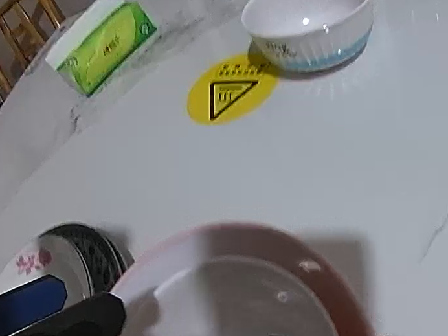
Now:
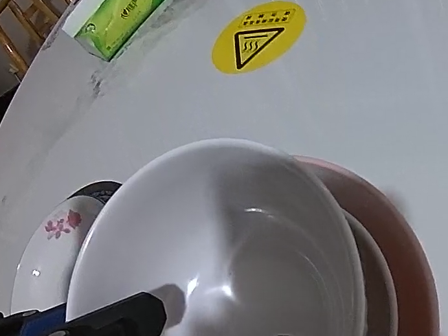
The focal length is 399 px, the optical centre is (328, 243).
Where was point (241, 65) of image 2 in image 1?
[215, 116]
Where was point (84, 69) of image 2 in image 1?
[64, 102]
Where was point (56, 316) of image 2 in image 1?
moved
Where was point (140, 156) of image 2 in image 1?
[112, 199]
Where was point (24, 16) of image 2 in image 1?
[11, 35]
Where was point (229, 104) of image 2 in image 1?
[200, 154]
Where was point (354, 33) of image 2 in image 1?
[326, 90]
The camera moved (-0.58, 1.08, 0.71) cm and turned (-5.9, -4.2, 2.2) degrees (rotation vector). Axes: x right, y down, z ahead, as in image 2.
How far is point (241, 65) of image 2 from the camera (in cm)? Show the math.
In image 1: (215, 116)
Lens distortion: too large to triangulate
Depth ≈ 32.5 cm
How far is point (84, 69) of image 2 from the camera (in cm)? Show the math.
In image 1: (64, 102)
Lens distortion: too large to triangulate
Depth ≈ 45.2 cm
